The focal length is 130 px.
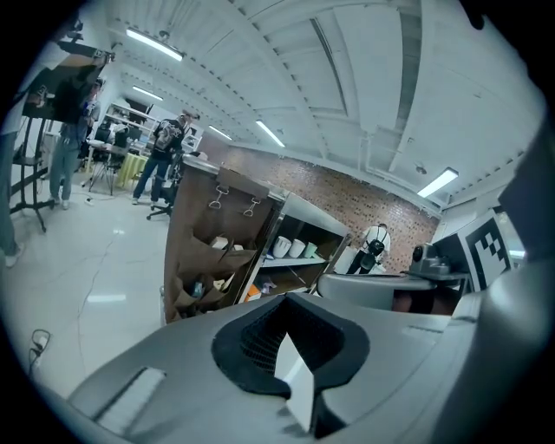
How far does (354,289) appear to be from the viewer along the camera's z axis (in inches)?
3.55

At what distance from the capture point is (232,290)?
527mm

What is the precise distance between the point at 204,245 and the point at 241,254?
132 millimetres

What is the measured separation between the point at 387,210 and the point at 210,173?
366.4 cm

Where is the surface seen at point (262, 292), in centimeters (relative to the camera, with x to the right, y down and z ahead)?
(-10.5, 42.3, 73.8)

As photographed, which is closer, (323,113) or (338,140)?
(323,113)

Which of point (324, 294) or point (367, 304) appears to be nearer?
point (367, 304)

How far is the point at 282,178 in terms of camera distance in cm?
383.9

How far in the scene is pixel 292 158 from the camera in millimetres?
3792

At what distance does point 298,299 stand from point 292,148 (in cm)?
443.4

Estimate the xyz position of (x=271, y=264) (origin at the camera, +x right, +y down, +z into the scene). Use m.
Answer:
(-0.035, 0.191, 0.581)

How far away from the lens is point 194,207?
293 millimetres

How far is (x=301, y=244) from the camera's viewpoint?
712mm

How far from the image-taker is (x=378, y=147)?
6.289ft

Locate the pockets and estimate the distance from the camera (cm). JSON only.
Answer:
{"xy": [209, 261], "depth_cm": 35.3}

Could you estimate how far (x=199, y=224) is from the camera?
1.037 feet

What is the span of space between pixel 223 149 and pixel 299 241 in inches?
233.46
